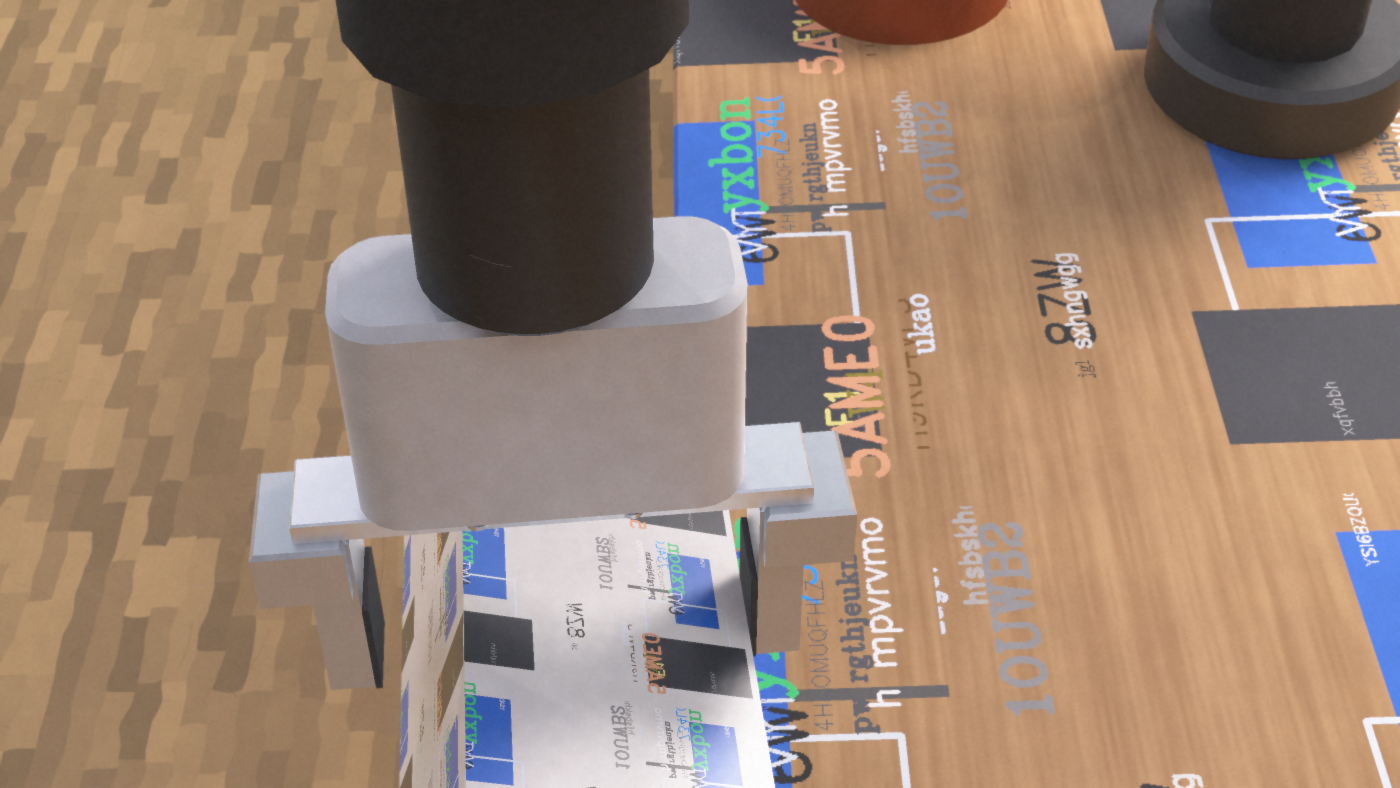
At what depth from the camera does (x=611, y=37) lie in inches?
12.21

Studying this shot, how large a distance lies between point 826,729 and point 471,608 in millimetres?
189

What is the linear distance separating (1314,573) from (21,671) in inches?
42.59

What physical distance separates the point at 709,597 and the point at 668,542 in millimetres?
19

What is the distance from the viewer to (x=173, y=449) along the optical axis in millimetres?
1558

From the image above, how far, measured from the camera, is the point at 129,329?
1.665m

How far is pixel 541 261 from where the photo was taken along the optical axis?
1.127 feet

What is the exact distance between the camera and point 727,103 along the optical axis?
2.637 ft

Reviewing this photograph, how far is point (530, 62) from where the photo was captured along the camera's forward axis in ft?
1.006

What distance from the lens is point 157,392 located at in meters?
1.607

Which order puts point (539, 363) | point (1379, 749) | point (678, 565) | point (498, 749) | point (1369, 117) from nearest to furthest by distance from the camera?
1. point (539, 363)
2. point (498, 749)
3. point (678, 565)
4. point (1379, 749)
5. point (1369, 117)

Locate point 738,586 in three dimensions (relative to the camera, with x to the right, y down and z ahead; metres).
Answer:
(0.010, 0.048, 0.455)

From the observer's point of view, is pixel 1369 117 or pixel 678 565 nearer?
pixel 678 565

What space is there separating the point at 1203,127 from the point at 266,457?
986 millimetres

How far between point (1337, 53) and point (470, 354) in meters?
0.512

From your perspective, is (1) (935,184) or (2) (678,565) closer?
(2) (678,565)

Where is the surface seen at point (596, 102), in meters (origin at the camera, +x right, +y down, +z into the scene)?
(-0.018, -0.052, 0.326)

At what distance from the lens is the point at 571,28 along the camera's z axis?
0.305 m

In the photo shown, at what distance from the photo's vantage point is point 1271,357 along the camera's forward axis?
0.683 m

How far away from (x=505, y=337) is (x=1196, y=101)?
1.573 feet

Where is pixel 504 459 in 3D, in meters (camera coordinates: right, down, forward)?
(-0.041, 0.014, 0.386)

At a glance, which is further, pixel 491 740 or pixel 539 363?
pixel 491 740

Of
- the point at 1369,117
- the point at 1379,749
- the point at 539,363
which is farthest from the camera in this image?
the point at 1369,117
